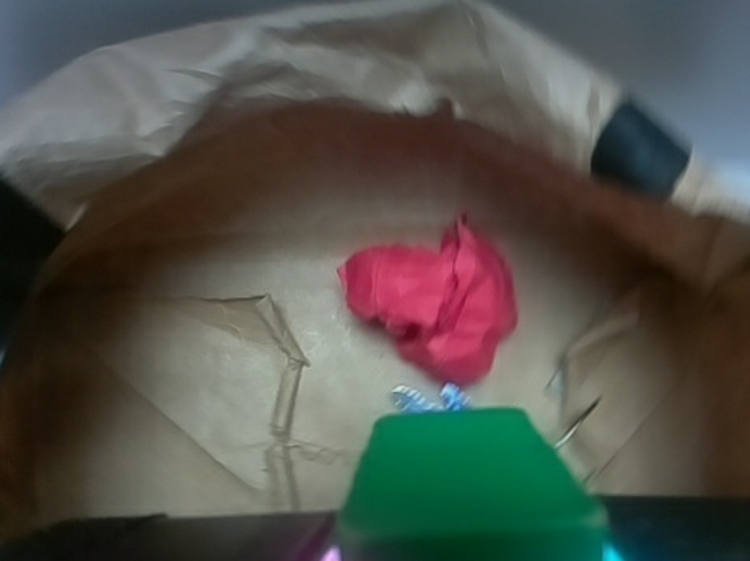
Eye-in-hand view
[INFO] breadth of the crumpled red cloth @ [433, 301] (inches): 2
[INFO] depth at the crumpled red cloth @ [433, 301] (inches): 6
